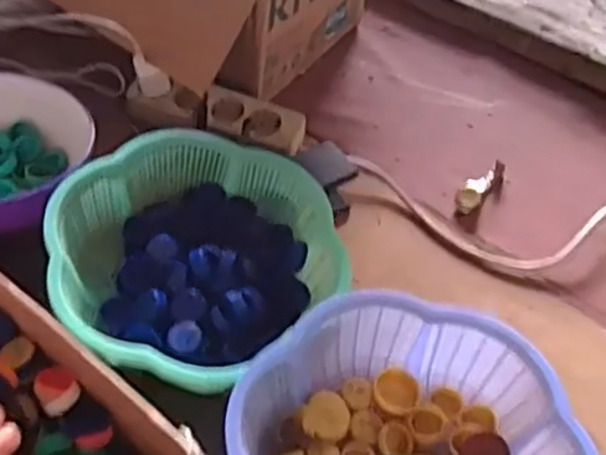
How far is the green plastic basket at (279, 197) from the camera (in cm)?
72.6
